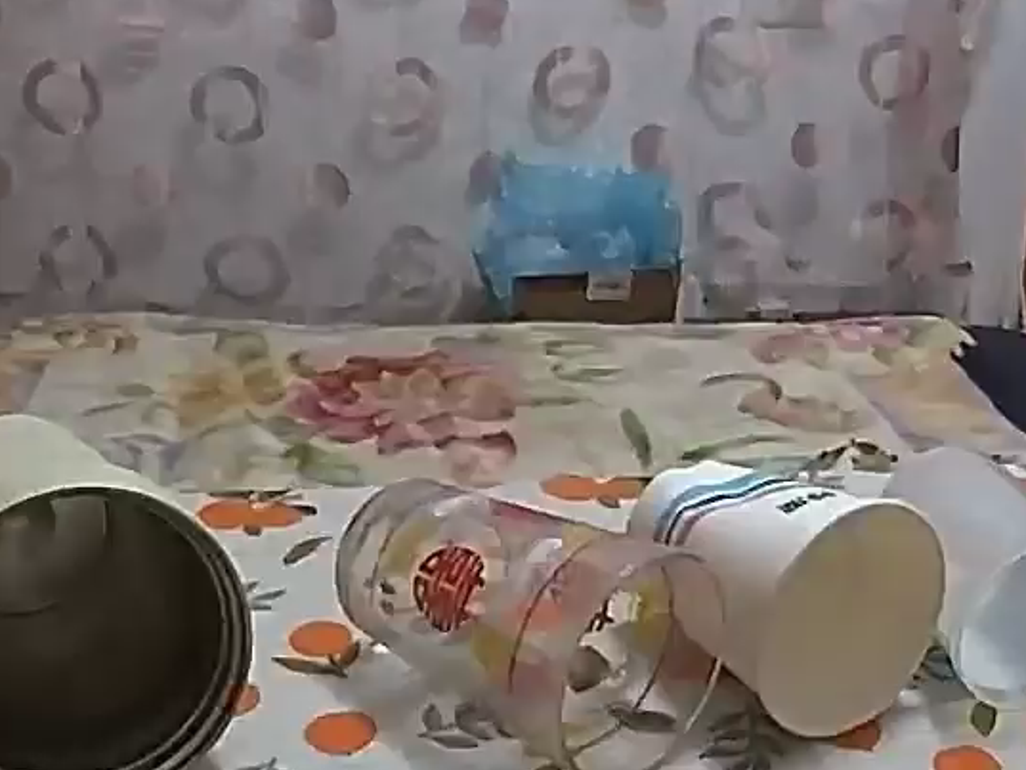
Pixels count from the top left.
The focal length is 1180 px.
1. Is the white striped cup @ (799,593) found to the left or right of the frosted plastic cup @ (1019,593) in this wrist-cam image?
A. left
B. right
A.
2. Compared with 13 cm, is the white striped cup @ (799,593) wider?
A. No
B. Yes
A.
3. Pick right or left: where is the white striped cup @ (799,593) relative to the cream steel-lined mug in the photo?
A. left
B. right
B.
